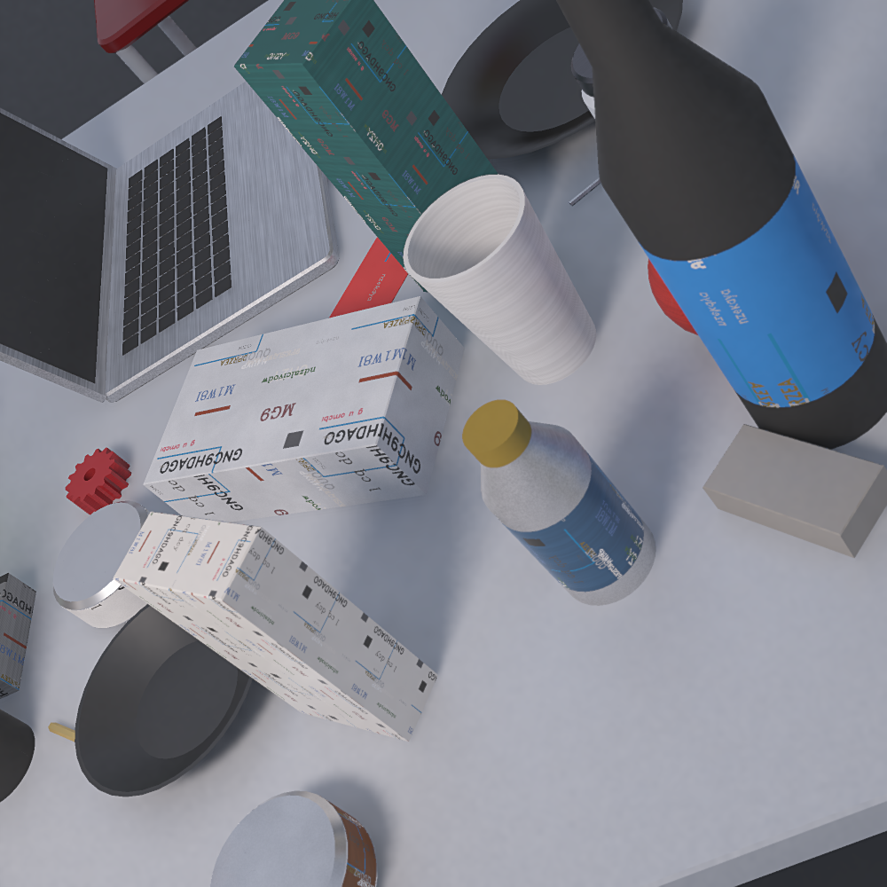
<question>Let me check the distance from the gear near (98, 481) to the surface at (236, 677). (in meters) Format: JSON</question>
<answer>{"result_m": 0.247}</answer>
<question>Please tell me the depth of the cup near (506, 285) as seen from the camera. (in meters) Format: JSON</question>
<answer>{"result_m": 0.717}</answer>
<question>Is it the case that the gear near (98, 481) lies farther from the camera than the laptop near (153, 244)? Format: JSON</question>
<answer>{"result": false}</answer>
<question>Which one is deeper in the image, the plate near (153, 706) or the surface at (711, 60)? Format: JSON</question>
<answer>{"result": "plate near (153, 706)"}</answer>
